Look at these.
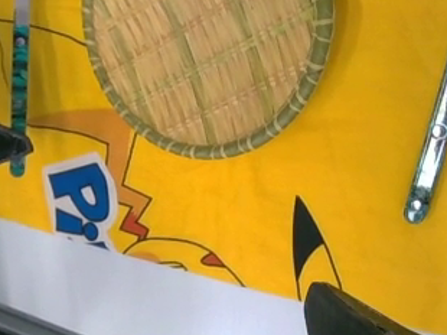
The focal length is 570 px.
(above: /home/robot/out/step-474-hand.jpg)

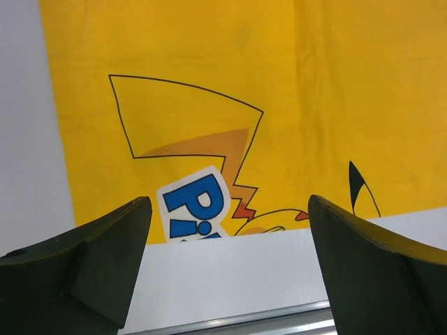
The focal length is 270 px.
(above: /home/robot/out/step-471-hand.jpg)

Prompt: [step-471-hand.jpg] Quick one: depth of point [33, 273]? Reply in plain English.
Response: The camera is 0.062 m from point [33, 273].

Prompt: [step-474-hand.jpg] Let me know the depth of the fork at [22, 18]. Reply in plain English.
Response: Its depth is about 0.446 m.

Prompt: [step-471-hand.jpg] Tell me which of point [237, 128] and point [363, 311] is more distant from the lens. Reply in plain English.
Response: Point [237, 128].

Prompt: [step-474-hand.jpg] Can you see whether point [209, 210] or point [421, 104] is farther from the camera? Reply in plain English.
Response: Point [209, 210] is deeper.

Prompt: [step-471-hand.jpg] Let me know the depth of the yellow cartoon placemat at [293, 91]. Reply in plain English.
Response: 0.312 m, roughly.

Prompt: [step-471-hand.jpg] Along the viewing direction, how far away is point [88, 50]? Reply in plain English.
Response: Depth: 0.281 m.

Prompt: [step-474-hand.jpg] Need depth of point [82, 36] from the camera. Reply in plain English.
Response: About 0.429 m from the camera.

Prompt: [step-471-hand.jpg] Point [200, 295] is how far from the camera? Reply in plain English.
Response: Roughly 0.340 m from the viewpoint.

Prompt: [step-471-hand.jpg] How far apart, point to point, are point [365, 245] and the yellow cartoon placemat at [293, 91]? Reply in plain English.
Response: Looks like 0.254 m.

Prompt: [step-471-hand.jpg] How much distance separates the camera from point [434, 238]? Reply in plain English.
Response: 0.368 m from the camera.

